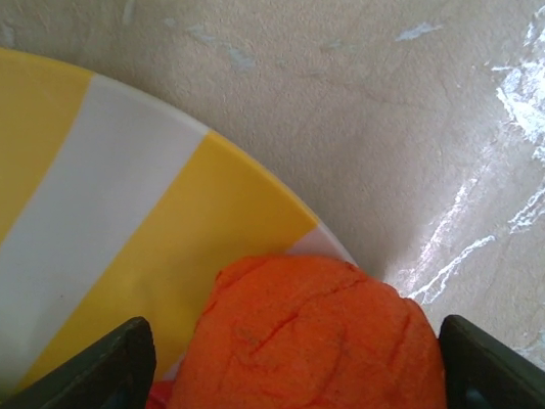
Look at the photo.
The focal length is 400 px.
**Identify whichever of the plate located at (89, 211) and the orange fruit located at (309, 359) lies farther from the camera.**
plate

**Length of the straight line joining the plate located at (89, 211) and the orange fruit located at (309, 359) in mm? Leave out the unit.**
75

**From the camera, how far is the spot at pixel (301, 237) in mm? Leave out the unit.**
104

